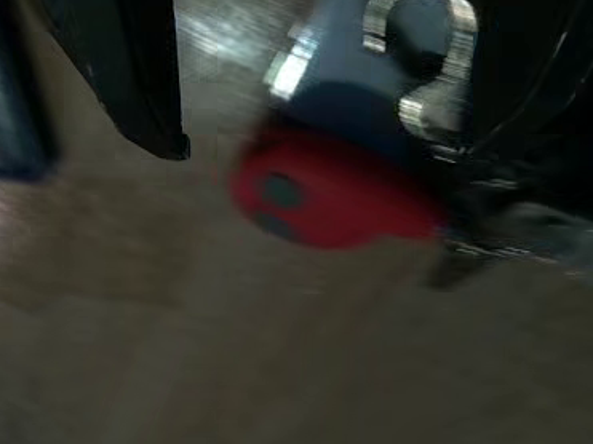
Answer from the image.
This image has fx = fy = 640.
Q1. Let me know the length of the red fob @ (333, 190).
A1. Approximately 5.1 cm.

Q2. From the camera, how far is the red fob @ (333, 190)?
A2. Approximately 15.2 cm.

